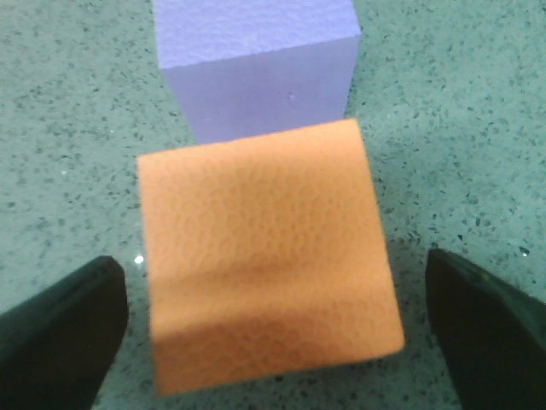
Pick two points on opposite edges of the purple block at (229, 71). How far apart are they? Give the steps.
True size ≈ 6.1 cm
Edges: (163, 71), (352, 71)
Apparent size = 352 − 163 = 189 px
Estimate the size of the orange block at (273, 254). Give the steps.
True size ≈ 5.8 cm
Edges: (148, 276), (383, 235)
Apparent size = √((383 − 148)² + (276 − 235)²) = 239 px
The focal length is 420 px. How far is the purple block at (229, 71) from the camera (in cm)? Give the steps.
Distance from the camera = focal length × true size / apparent size = 420 × 6.1 / 189 = 13.6 cm
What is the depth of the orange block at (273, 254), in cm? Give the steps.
Distance from the camera = focal length × true size / apparent size = 420 × 5.8 / 239 = 10.2 cm
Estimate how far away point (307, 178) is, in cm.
10.8
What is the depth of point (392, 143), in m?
0.175
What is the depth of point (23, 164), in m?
0.183
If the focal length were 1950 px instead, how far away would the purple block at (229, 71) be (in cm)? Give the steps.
Distance from the camera = focal length × true size / apparent size = 1950 × 6.1 / 189 = 62.9 cm
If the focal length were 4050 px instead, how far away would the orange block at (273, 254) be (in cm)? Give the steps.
Distance from the camera = focal length × true size / apparent size = 4050 × 5.8 / 239 = 98.3 cm
